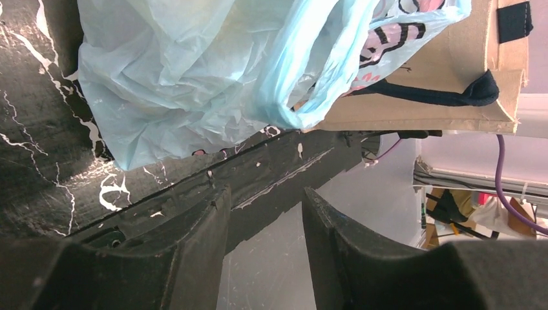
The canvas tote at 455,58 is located 0.175 metres from the end effector's fingertips.
